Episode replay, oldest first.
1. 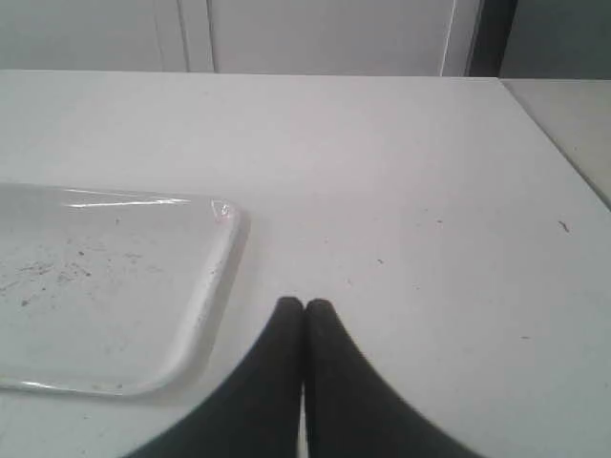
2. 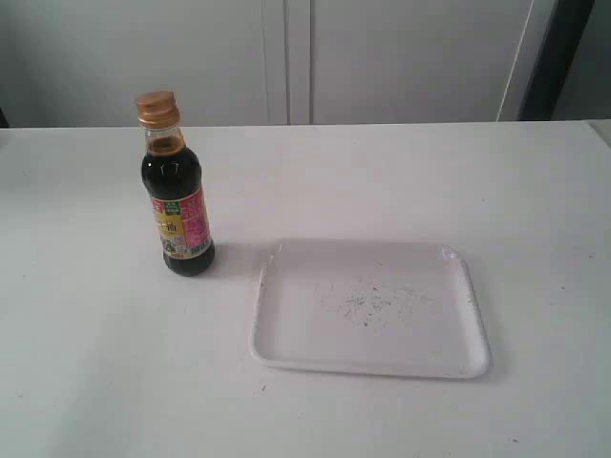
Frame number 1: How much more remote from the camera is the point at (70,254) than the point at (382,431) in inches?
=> 12.2
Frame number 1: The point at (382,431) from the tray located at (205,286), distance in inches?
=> 11.6
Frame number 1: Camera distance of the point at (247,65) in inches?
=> 44.2
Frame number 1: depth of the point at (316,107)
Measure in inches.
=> 24.0
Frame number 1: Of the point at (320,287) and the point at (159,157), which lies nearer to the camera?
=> point at (320,287)
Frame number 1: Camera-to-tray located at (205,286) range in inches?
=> 13.7
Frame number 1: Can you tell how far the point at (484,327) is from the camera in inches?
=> 12.6
